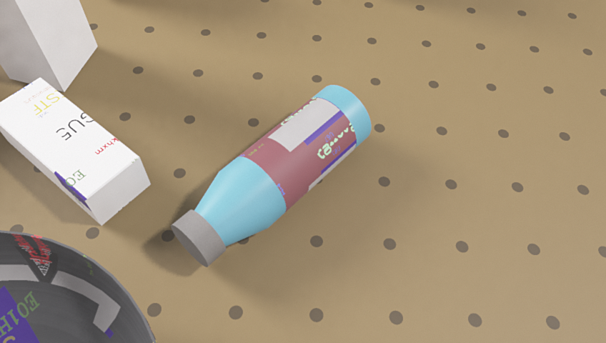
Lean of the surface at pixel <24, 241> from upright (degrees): 4
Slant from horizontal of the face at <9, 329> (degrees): 32
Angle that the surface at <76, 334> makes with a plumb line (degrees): 52
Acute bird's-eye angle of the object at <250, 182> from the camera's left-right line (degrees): 47
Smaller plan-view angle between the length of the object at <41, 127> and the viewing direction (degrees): 55
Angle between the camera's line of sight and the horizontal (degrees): 57
